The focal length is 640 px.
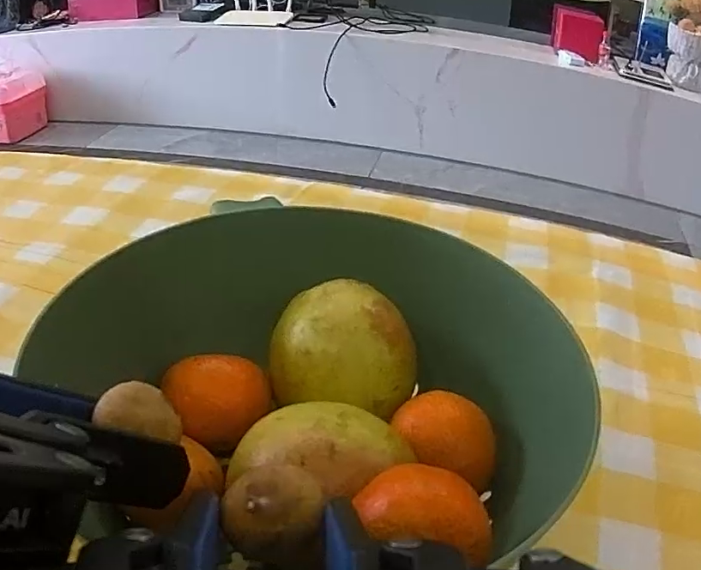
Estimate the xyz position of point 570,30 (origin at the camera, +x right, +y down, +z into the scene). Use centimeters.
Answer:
(59.6, -68.5, 156.0)

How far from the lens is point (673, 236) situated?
4.713 ft

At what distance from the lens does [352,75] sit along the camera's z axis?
1597 mm

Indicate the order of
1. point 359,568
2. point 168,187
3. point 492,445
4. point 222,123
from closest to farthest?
point 359,568
point 492,445
point 168,187
point 222,123

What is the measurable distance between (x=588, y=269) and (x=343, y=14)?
1.50 metres

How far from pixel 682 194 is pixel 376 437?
63.43 inches

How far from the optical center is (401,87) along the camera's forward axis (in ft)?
5.21

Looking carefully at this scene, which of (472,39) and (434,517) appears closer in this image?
(434,517)

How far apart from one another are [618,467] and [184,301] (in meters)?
0.21

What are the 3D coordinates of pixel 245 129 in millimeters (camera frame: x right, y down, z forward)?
(-281, -436, 1739)

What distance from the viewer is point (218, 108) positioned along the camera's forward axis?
172.5cm

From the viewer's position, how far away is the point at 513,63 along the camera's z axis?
149.0 centimetres

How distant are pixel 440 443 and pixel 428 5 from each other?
1757 mm

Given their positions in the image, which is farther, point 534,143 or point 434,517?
point 534,143

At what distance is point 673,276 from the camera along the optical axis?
432 mm

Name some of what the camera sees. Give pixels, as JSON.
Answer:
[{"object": "kiwi", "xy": [274, 516]}]

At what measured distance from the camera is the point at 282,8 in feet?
5.66

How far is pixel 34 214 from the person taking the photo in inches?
17.75
